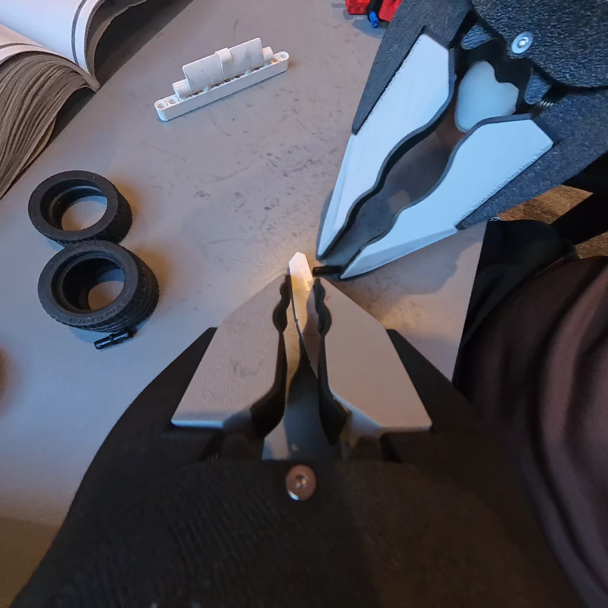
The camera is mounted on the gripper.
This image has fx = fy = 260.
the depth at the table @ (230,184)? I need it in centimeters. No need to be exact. 16 cm
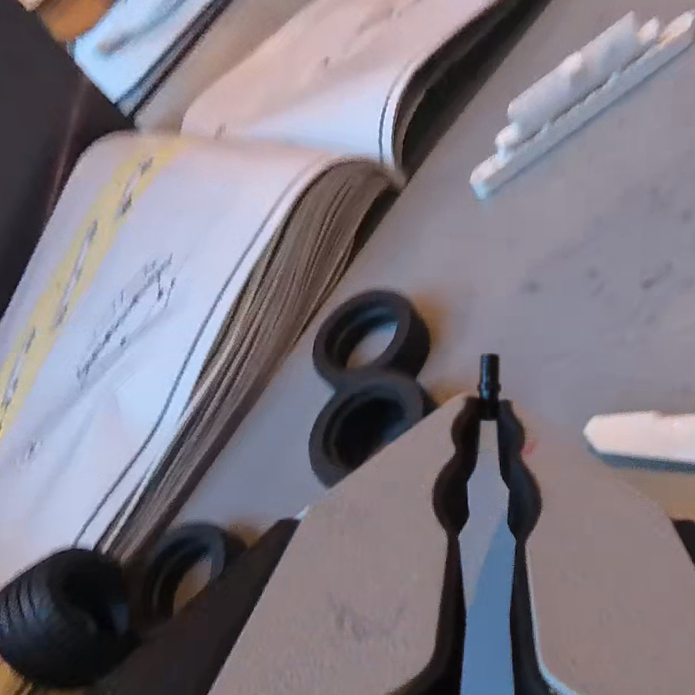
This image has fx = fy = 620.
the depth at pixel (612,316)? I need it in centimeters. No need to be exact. 19 cm
